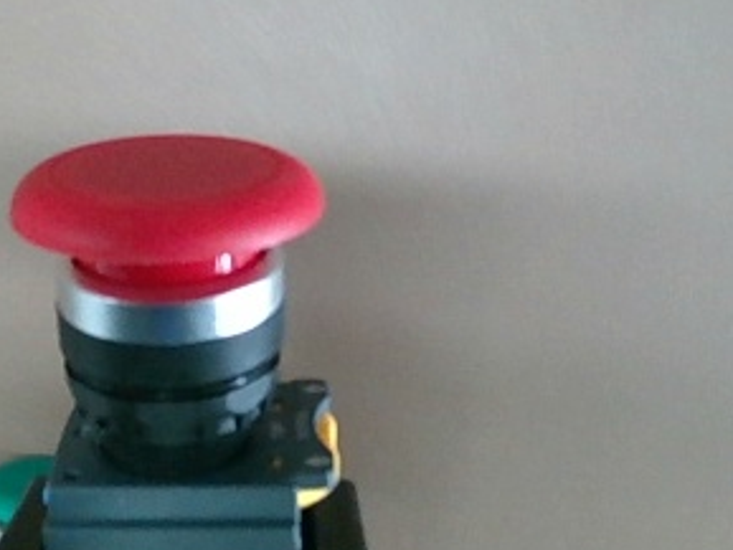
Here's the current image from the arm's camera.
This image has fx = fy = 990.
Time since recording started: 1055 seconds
**Question:** What's the camera's distance to point column 485, row 505 in centimetres? Answer in JSON.
**Answer:** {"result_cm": 31.8}

**Question:** Which is nearer to us in this shot, point column 569, row 97 or point column 346, row 495? Answer in JSON.
**Answer:** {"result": "point column 346, row 495"}

**Question:** checking depth order, point column 706, row 343 or the red button located at column 171, row 307 nearer the camera? Answer in JSON.
**Answer:** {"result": "red button located at column 171, row 307"}

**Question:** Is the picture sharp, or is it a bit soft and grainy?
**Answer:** The picture is a bit soft and grainy.

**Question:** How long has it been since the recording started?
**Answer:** It has been 1055 seconds since the recording started.

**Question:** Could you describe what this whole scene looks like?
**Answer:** A red mushroom-shaped push button with a silver collar and a black body stands on the left side of the view, mounted on a dark base with a bit of yellow at its side. Part of a rounded green object shows at the lower left edge. The background is a plain greyish surface with a soft shadow on it.

**Question:** Any idea how far the red button located at column 171, row 307 is from point column 706, row 343 in centimetres? Answer in JSON.
**Answer:** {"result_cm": 23.0}

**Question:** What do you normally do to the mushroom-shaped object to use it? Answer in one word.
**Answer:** Press

